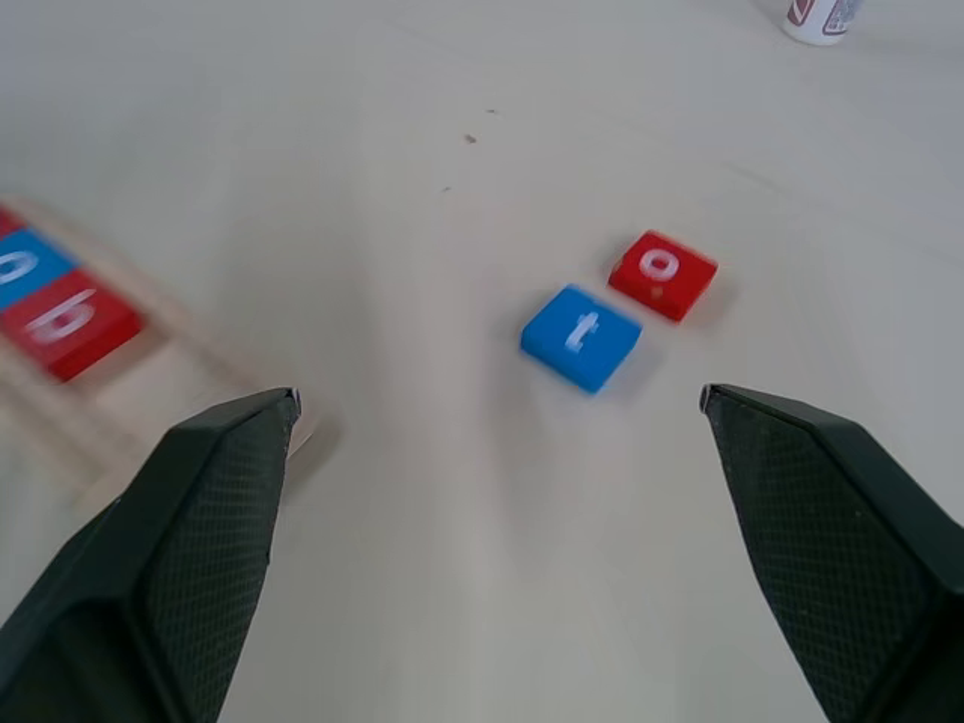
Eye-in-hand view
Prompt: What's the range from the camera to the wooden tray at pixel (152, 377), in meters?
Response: About 0.207 meters.

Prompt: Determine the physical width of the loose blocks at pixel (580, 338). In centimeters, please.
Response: About 3.4 centimeters.

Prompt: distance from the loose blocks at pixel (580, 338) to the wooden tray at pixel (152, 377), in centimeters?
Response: About 15.2 centimeters.

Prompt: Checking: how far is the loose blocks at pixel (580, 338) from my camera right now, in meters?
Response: About 0.215 meters.

